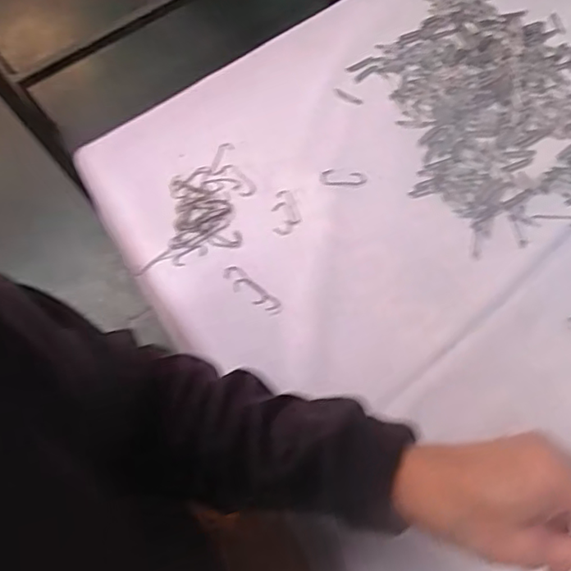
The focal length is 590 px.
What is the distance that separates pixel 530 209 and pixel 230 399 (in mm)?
324

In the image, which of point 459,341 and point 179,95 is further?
point 179,95

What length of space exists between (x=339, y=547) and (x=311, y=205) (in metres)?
0.277

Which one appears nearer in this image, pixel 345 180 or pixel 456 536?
pixel 456 536

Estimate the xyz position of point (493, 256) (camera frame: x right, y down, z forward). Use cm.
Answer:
(18.5, -2.8, 51.1)

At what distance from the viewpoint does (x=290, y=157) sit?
1.891 ft

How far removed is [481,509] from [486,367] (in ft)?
0.601

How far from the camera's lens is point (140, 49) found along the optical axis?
143.3 centimetres

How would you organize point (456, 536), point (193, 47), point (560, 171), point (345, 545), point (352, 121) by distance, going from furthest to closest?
1. point (193, 47)
2. point (352, 121)
3. point (560, 171)
4. point (345, 545)
5. point (456, 536)

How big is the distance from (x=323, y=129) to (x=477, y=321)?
0.796ft

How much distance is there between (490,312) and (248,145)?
288 mm

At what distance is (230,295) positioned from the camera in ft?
1.757

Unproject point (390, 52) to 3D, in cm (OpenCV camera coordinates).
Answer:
(11.6, -26.0, 61.1)

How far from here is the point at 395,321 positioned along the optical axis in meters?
0.501

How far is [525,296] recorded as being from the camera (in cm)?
49.4

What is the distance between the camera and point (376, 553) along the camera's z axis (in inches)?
17.96

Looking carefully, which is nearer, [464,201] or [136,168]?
[464,201]

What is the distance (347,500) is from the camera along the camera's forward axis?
0.357m

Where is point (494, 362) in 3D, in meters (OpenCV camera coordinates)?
(0.169, 0.058, 0.478)

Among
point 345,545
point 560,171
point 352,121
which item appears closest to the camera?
point 345,545

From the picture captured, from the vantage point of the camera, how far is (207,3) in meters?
1.326

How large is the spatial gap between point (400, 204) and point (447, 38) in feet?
0.740

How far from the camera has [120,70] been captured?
1.511 metres
